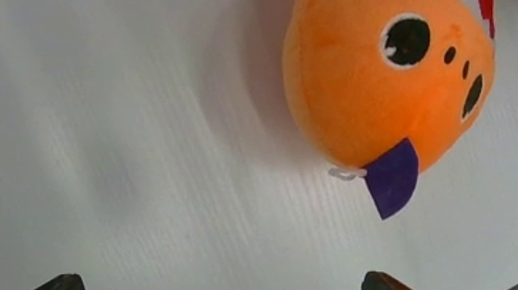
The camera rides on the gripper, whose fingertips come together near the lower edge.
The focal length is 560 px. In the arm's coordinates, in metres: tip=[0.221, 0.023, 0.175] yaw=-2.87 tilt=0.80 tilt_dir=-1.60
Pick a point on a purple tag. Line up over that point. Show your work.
Purple tag: pixel (392, 176)
Going straight down, the gripper lands at: (137, 218)
Gap right in the image ≈ 0.107 m
Gap up in the image ≈ 0.024 m
Image right, in the arm's axes = (cos(yaw), sin(yaw)) = (cos(-2.87), sin(-2.87)) = (-0.963, -0.268)
Image up, in the arm's axes = (-sin(yaw), cos(yaw)) = (0.268, -0.963)
Move = gap right × image right + gap up × image up = 0.107 × (-0.963, -0.268) + 0.024 × (0.268, -0.963) = (-0.097, -0.052) m
Target = tip + move = (0.221, 0.023) + (-0.097, -0.052) = (0.124, -0.029) m
Distance to move = √((-0.097)² + (-0.052)²) = 0.110 m
Lined up before the move (within 0.02 m)? 0.110 ≥ 0.02, so no
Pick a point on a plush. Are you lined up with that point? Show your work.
Plush: pixel (389, 49)
Going straight down, the gripper lands at: (137, 218)
Gap right in the image ≈ 0.097 m
Gap up in the image ≈ 0.080 m
Image right, in the arm's axes = (cos(yaw), sin(yaw)) = (cos(-2.87), sin(-2.87)) = (-0.963, -0.268)
Image up, in the arm's axes = (-sin(yaw), cos(yaw)) = (0.268, -0.963)
Move = gap right × image right + gap up × image up = 0.097 × (-0.963, -0.268) + 0.080 × (0.268, -0.963) = (-0.072, -0.103) m
Target = tip + move = (0.221, 0.023) + (-0.072, -0.103) = (0.149, -0.080) m
Distance to move = √((-0.072)² + (-0.103)²) = 0.126 m
Lined up (within 0.02 m)? 0.126 ≥ 0.02, so no
